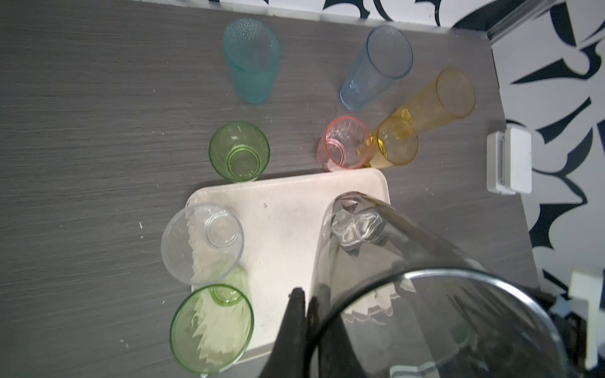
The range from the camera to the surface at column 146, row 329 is 32.4 cm.
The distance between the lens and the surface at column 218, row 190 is 36.3 cm.
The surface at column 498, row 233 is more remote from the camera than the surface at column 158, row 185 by 17.0 cm.
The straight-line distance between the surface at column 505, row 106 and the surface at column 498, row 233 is 35.3 cm.
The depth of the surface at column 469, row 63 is 56.6 cm.
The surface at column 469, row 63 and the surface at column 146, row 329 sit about 88.5 cm from each other.
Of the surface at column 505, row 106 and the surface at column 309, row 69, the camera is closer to the surface at column 309, row 69.
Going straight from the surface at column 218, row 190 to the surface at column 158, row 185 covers 9.5 cm.
